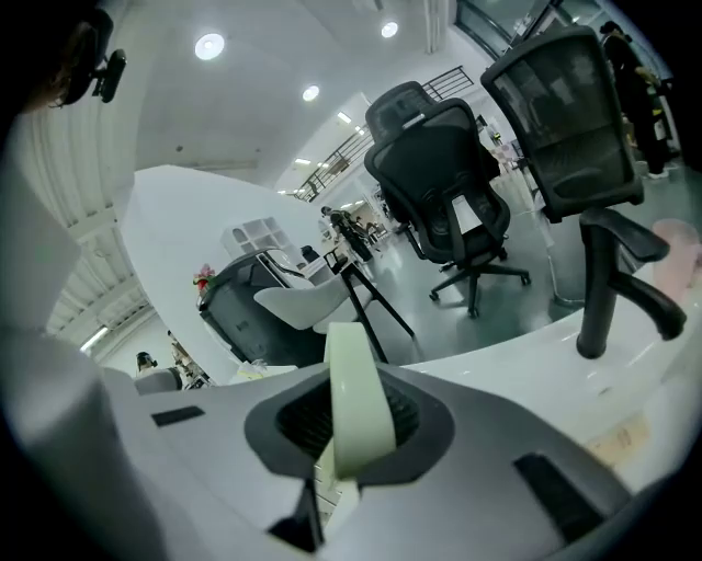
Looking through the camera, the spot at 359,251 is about 4.1 meters away.
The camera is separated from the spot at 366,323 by 0.8 meters.
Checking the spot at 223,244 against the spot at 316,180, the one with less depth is the spot at 223,244.
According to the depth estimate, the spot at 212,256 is 1.8 meters from the camera.
